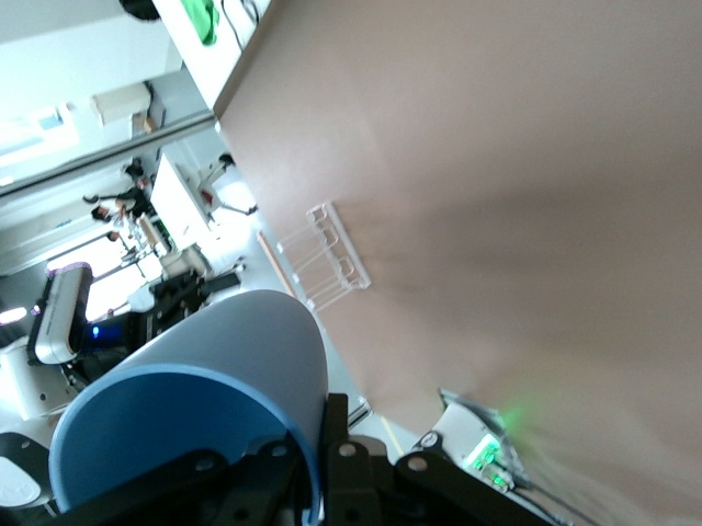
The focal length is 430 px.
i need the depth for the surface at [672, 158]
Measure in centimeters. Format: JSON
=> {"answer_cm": 40.0}
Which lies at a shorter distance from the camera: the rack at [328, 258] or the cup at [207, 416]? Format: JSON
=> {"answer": "cup"}
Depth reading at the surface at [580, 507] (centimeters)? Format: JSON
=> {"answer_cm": 81.8}
